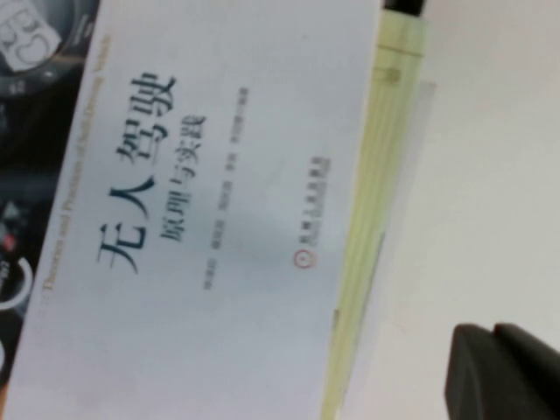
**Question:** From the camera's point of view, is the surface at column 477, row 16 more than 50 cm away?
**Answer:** No.

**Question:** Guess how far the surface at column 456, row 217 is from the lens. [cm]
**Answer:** 30.9 cm.

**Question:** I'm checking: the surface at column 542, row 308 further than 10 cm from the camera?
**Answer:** Yes.

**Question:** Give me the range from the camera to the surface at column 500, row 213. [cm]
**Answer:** 30.8 cm.

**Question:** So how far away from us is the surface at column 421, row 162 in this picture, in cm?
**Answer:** 31.5 cm.

